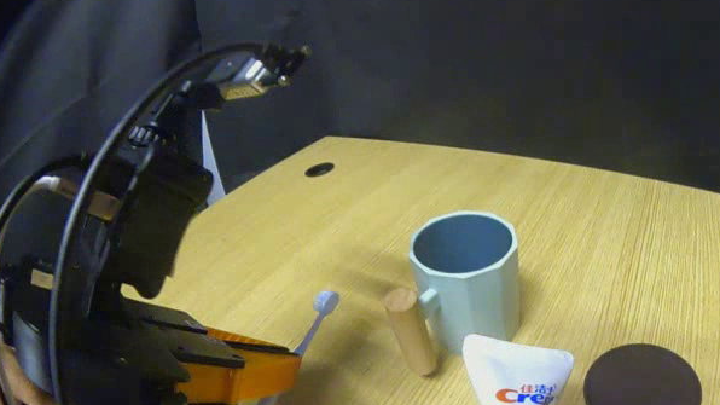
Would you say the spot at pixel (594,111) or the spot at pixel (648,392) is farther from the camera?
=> The farther one is the spot at pixel (594,111).
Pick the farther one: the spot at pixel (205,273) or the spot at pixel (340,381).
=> The more distant is the spot at pixel (205,273).
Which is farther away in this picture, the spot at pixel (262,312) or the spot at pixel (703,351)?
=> the spot at pixel (262,312)
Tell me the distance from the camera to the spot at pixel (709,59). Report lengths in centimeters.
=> Estimated at 25.5 centimetres.
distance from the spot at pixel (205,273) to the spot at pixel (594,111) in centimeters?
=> Looks like 46.8 centimetres.
